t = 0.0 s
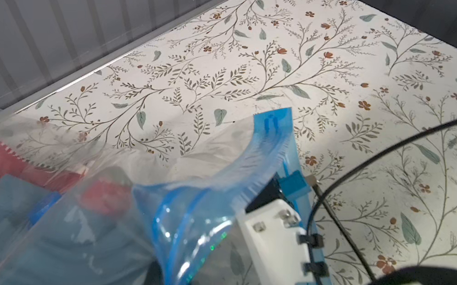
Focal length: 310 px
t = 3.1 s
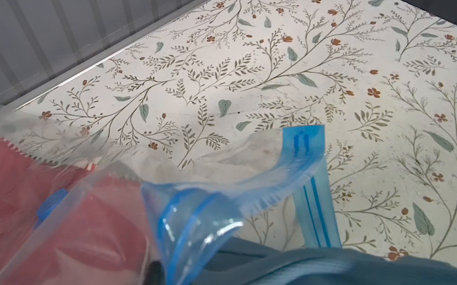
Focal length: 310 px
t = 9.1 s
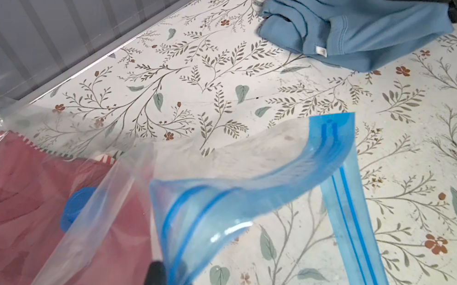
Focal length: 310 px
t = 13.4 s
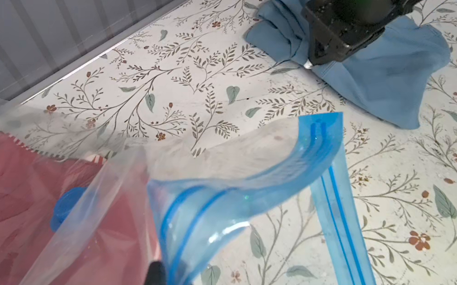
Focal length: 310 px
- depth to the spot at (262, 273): 13.1 in
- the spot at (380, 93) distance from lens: 16.6 in
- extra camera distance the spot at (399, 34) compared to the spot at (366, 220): 4.0 in
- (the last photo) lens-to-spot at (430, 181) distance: 15.0 in
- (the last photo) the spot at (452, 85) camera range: 17.5 in
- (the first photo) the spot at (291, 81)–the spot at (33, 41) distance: 16.1 in
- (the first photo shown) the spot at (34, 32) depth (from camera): 16.3 in
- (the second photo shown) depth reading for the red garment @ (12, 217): 12.4 in
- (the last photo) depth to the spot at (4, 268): 11.2 in
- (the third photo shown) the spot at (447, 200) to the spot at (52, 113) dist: 18.8 in
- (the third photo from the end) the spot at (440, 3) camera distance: 23.2 in
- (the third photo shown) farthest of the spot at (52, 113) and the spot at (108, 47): the spot at (108, 47)
